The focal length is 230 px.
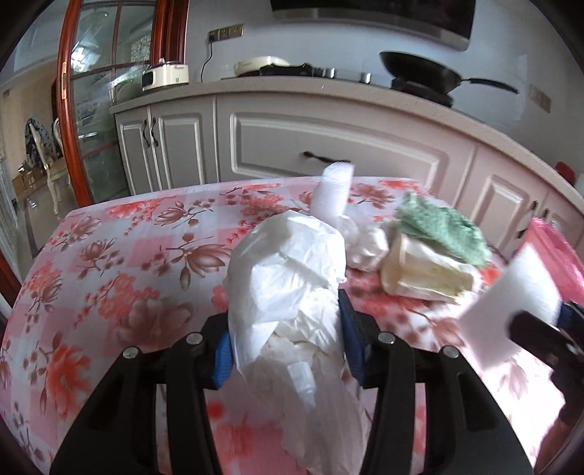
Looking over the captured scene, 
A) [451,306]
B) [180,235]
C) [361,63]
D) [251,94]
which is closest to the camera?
[451,306]

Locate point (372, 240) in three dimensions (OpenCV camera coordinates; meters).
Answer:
(0.077, 0.000, 0.205)

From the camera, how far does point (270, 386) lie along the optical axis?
0.077m

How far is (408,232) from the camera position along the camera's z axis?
198 mm

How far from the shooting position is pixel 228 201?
331 mm

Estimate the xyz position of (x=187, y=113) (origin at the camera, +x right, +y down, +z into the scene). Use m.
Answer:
(-0.362, -0.445, 0.636)

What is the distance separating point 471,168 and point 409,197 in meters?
0.411

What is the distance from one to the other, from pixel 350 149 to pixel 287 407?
0.559 metres

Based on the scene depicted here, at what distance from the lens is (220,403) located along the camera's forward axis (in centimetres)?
12.0

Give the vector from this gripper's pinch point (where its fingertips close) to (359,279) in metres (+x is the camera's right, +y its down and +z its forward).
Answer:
(0.071, 0.005, 0.091)

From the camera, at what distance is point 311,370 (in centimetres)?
8.1

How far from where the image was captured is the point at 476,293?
205 millimetres

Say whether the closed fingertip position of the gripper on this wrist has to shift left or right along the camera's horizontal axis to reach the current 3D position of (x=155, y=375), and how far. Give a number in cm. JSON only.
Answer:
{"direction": "left", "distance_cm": 4.9}

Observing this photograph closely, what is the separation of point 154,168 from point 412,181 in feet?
3.359

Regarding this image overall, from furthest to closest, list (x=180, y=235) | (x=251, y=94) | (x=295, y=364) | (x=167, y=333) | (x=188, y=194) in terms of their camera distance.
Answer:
1. (x=251, y=94)
2. (x=188, y=194)
3. (x=180, y=235)
4. (x=167, y=333)
5. (x=295, y=364)

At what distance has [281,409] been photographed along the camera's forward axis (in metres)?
0.075

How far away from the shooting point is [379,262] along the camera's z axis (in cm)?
21.5

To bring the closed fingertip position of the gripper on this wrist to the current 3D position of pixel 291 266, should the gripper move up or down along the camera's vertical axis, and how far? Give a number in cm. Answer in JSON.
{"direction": "up", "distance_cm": 2.4}

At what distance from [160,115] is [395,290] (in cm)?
95.3

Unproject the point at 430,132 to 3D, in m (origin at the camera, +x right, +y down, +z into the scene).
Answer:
(0.325, -0.251, 0.407)

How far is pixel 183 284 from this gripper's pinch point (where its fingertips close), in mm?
128

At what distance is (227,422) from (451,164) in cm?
61.8

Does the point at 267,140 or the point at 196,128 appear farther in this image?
the point at 196,128

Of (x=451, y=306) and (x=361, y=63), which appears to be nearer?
(x=451, y=306)

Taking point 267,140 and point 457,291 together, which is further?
point 267,140

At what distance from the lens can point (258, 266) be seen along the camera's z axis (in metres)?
0.089

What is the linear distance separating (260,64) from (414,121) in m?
0.645
